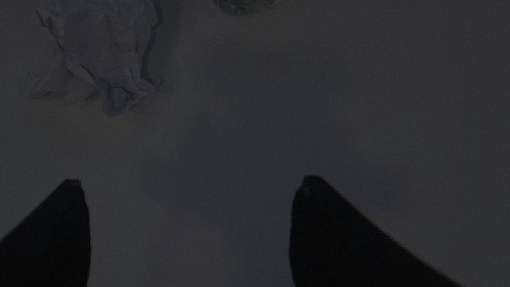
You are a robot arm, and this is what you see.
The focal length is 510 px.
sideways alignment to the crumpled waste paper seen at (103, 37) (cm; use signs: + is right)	-5.3
